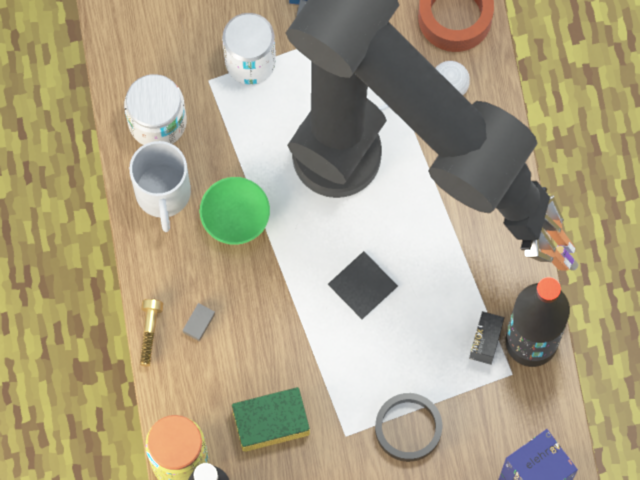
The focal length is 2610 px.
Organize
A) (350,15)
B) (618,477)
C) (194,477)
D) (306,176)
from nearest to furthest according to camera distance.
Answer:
(350,15) < (194,477) < (306,176) < (618,477)

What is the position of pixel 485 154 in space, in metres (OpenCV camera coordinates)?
(0.210, -0.108, 3.310)

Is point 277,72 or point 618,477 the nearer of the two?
point 277,72

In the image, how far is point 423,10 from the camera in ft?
12.501

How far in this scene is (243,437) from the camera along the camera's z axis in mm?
3650

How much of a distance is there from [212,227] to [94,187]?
0.956 m

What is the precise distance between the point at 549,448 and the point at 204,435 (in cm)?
51.8

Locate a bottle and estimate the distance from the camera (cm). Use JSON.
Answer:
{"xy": [537, 323], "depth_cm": 351.6}

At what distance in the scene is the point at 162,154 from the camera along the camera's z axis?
3.743 meters

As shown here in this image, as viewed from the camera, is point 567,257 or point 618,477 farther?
point 618,477

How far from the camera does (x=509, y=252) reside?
3.762 metres

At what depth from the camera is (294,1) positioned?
3854 mm

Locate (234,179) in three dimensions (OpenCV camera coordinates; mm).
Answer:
(-123, -87, 3762)

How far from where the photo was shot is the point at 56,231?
4657 millimetres

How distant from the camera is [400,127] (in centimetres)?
381.1

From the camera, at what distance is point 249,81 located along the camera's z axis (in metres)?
3.811

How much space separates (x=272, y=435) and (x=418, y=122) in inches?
23.14

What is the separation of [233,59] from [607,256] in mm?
1139

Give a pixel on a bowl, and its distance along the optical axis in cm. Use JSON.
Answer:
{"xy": [234, 210], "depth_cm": 377.4}
